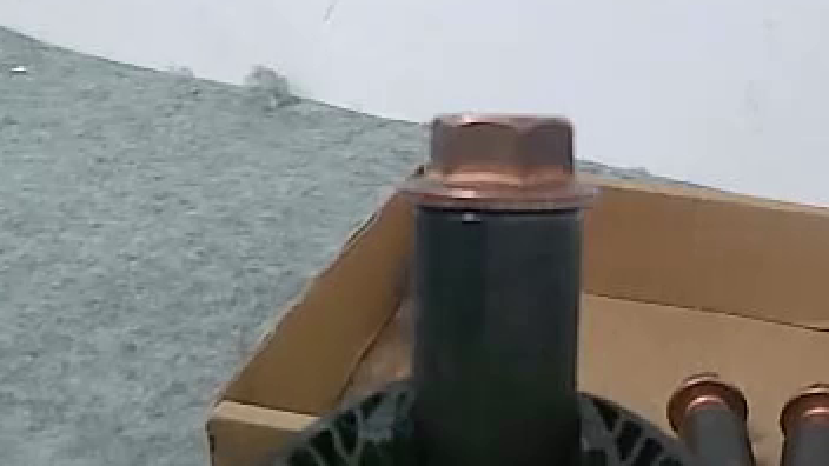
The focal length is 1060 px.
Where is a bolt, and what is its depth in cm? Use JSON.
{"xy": [498, 154], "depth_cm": 11.3}
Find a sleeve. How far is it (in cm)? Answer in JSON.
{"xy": [493, 361], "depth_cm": 11.1}
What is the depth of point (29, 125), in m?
0.491
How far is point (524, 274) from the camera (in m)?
0.110
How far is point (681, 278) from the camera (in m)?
0.363
